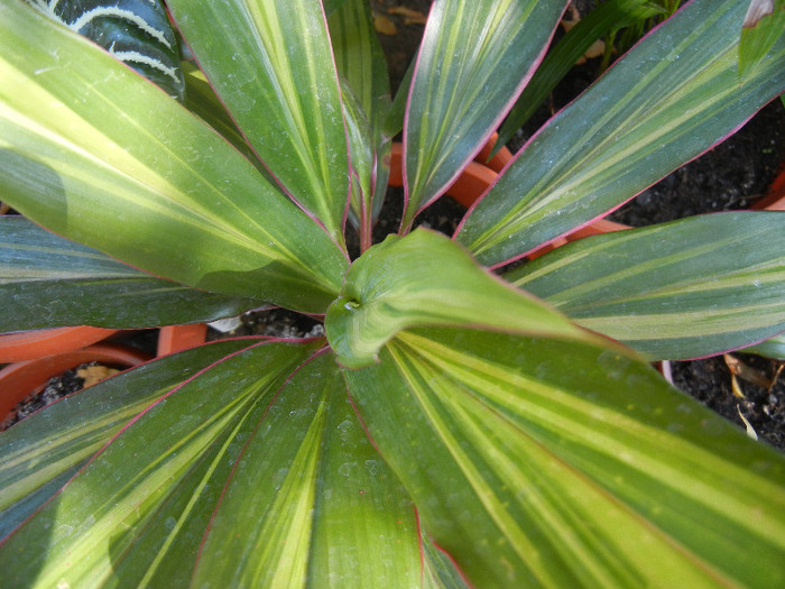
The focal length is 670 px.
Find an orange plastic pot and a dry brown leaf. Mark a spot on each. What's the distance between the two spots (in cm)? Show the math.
Orange plastic pot: pixel (486, 178), depth ≈ 33.0 cm
Dry brown leaf: pixel (748, 373), depth ≈ 33.7 cm
Difference in the image plane ≈ 16.5 cm
Depth difference = 33.7 − 33.0 = 0.7 cm
Total distance = √(difference in the image plane² + depth difference²) = √(16.5² + 0.7²) = 16.5 cm
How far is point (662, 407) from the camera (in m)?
0.178
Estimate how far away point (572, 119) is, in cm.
26.1
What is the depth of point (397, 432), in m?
0.204
